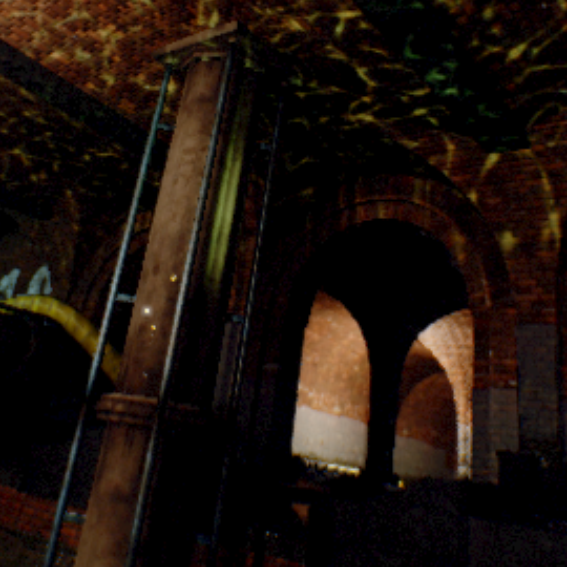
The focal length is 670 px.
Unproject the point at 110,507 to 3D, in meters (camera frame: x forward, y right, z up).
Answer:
(6.76, -1.63, -1.96)

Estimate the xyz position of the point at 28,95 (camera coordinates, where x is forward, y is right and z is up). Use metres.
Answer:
(9.63, -3.88, 2.89)

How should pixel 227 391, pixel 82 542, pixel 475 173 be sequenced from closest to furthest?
pixel 82 542 < pixel 475 173 < pixel 227 391

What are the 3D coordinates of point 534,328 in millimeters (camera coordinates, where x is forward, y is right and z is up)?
(8971, 3136, -434)

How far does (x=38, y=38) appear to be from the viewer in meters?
7.92

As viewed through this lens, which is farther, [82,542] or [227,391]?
[227,391]

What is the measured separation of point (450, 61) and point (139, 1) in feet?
11.9

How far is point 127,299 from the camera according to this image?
755 centimetres

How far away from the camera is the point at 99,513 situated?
6767mm

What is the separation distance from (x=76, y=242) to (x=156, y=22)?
771 centimetres

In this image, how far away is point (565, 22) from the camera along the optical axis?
6.66m

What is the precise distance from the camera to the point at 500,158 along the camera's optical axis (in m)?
8.91

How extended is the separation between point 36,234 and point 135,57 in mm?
7888

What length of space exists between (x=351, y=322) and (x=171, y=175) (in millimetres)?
14313

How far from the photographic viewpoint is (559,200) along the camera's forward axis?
28.8ft

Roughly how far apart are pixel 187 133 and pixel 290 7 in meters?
1.91

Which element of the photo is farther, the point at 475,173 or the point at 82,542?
the point at 475,173

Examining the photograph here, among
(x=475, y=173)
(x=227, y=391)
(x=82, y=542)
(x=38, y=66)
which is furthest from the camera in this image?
(x=227, y=391)

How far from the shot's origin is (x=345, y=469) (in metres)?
16.8

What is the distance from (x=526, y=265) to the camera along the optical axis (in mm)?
9138

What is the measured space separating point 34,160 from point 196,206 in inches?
256

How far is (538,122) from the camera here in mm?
8360
